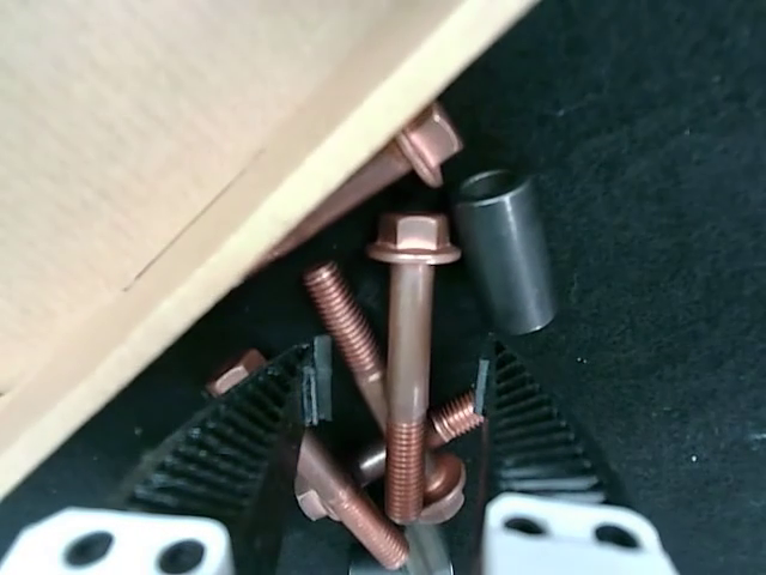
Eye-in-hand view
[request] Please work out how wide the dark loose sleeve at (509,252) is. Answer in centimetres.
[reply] Probably around 1.8 cm.
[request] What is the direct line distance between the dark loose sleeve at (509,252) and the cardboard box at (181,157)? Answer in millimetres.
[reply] Best guess: 73 mm.
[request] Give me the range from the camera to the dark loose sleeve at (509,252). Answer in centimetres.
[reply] It's 11.9 cm away.
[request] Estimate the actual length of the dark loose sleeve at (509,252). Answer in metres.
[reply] It's 0.039 m long.
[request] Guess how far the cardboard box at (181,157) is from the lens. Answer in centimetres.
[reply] I'd say 11.6 cm.
